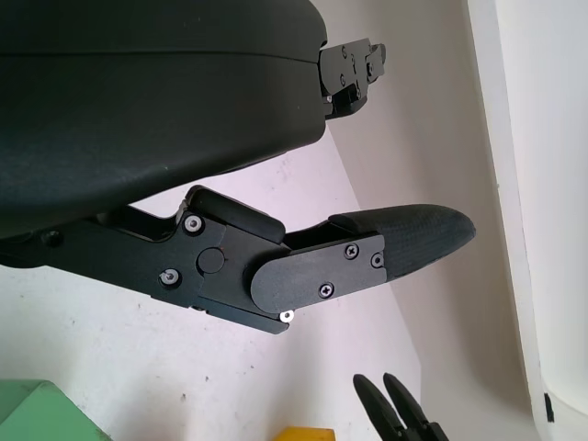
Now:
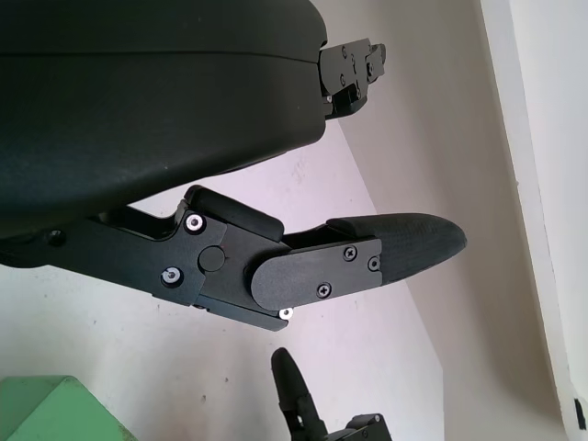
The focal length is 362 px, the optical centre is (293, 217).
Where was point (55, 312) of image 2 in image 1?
[32, 313]
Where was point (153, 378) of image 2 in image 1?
[133, 377]
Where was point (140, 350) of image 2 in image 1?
[119, 350]
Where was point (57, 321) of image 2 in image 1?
[33, 321]
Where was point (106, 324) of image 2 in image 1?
[84, 324]
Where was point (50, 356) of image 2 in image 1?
[25, 357]
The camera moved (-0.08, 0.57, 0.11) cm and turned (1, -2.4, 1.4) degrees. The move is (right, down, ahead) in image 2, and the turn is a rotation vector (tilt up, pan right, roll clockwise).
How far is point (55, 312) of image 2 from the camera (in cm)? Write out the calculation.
Same point in image 1: (32, 313)
Lens distortion: small
With the camera's turn undone = (32, 313) rotated by (-1, 2.4, -1.4) degrees = (56, 323)
Disparity in y = 323 − 312 = 11 px
Pixels from centre = 323 − 217 = 106 px
Depth = (focal length × move down − pixels from centre × move ahead) ÷ disparity = (362 × 0.57 − 106 × 0.11) ÷ 11 = (206.34 − 11.66) ÷ 11 = 194.68 ÷ 11 = 17.7 cm
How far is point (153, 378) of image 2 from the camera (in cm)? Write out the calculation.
Same point in image 1: (133, 377)
Lens distortion: small
With the camera's turn undone = (133, 377) rotated by (-1, 2.4, -1.4) degrees = (154, 385)
Disparity in y = 385 − 378 = 7 px, too small to triangulate
Depth by eye ≈ 22.6 cm
